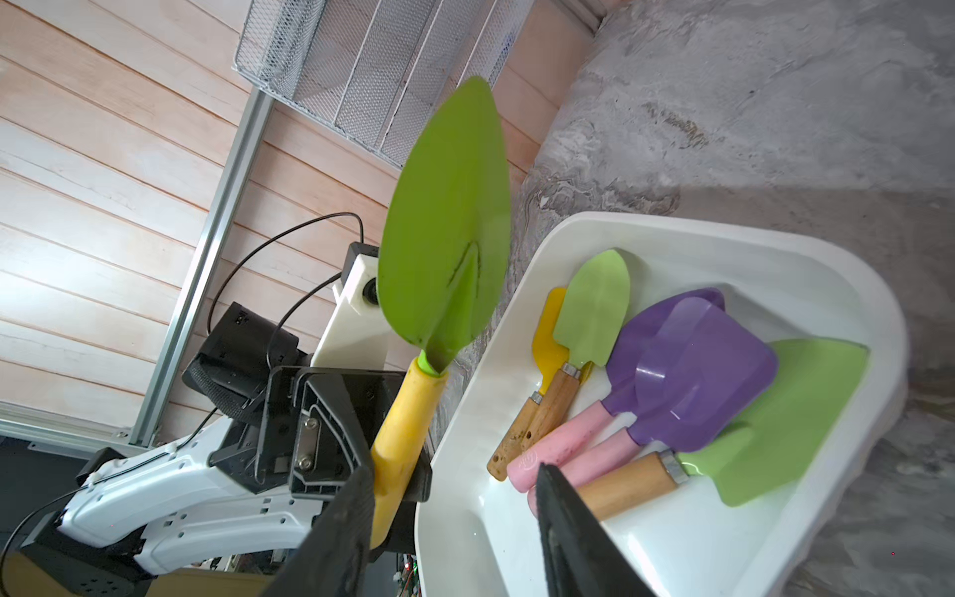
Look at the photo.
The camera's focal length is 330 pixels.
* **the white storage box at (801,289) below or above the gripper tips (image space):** Above.
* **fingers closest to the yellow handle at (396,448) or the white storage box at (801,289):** The yellow handle.
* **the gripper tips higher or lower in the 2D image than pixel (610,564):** Higher.
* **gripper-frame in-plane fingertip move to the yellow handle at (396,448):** 2.8 cm to the left, then 3.4 cm down.
